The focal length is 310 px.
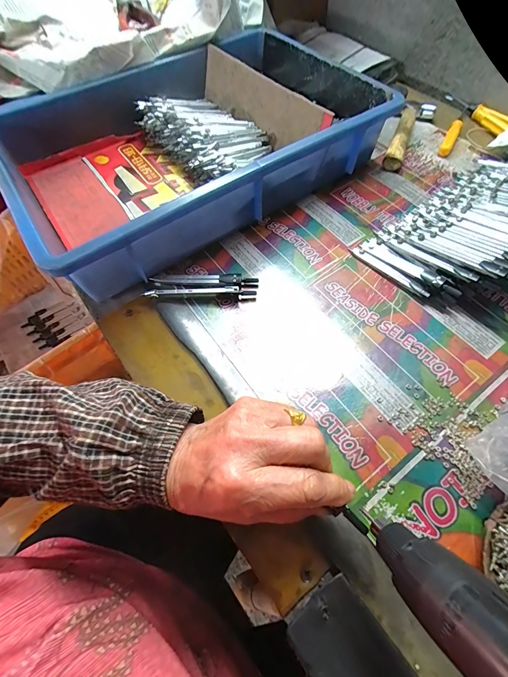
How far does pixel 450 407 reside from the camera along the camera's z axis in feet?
0.87

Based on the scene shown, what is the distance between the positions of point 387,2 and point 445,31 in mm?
113

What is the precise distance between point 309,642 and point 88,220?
1.504 ft

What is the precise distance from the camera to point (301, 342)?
0.30 meters

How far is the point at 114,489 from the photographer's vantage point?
20.3 centimetres

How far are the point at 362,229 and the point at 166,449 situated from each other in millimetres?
321

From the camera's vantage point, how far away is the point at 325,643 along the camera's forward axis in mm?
191

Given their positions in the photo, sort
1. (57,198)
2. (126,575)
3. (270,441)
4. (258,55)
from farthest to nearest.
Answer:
(258,55) → (57,198) → (126,575) → (270,441)

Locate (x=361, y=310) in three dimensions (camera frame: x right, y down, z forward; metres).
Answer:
(0.110, -0.028, 0.316)

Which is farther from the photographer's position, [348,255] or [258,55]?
[258,55]

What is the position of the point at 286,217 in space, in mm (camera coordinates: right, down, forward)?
(40, -148, 381)

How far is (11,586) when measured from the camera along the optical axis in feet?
0.70

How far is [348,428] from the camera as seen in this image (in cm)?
25.9

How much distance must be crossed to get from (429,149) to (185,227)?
14.79 inches

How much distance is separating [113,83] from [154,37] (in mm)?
83

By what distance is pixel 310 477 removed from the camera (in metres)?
0.17

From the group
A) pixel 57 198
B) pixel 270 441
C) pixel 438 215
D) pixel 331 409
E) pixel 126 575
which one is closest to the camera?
pixel 270 441

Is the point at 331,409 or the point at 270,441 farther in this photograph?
the point at 331,409

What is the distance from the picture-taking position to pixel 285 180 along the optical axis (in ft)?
1.14

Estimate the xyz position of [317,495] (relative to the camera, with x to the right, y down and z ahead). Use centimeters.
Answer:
(3.5, 8.5, 16.8)

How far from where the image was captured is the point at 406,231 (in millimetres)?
341

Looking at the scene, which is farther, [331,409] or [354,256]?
[354,256]

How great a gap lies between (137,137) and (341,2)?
1.443ft
